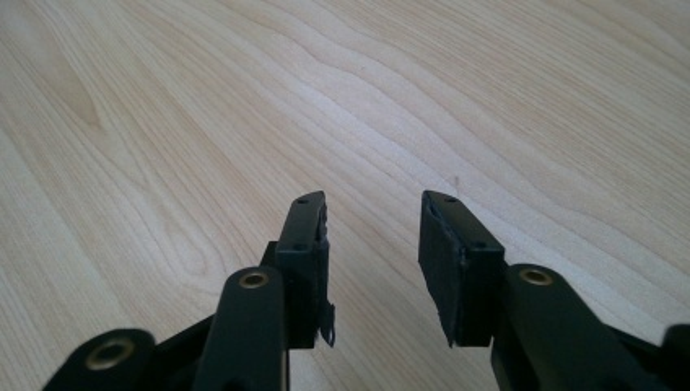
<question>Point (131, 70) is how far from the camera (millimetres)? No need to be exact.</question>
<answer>196 mm, roughly.</answer>
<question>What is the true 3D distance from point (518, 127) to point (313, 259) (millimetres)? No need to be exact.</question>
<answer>I'd say 133 mm.</answer>
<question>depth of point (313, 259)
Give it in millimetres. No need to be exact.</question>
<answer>The depth is 72 mm.</answer>
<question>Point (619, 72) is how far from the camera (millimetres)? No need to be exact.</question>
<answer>169 mm or so.</answer>
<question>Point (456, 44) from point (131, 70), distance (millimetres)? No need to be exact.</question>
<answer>178 mm or so.</answer>
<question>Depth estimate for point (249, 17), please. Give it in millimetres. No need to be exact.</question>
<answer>Approximately 203 mm.</answer>
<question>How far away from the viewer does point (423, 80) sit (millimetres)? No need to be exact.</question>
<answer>Maybe 176 mm.</answer>
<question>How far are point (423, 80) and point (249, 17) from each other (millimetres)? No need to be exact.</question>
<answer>108 mm or so.</answer>
